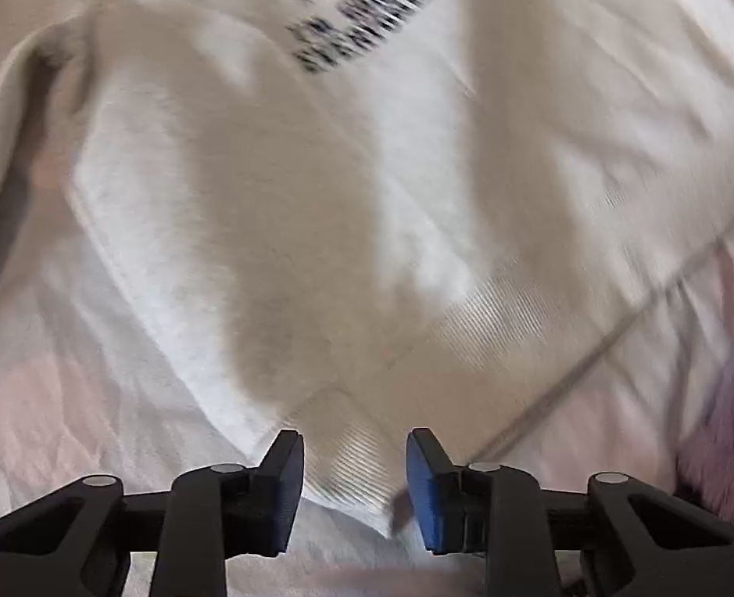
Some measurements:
Would you say point (291, 296) is behind point (196, 35), depth-wise, from the camera's view? True or false?

False

So how far is point (406, 216) from point (144, 136)? Reply in plain English.

The actual distance between point (406, 216) and point (144, 136) is close to 6.2 inches.

is point (132, 356) further away than 8 inches from cam
True or false?

True

How far away does point (406, 216) sit from the point where this was shot? Reply in plain English.

In this image, the depth of point (406, 216) is roughly 11.4 inches.

